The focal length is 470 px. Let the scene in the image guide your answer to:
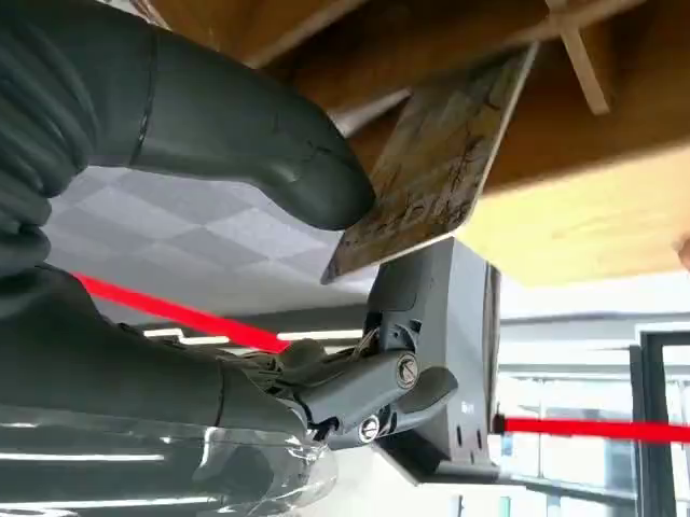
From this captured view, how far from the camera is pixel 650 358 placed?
3.07m

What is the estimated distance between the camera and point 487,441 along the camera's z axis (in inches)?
49.92

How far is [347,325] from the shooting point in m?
3.77

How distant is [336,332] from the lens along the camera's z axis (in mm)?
3847
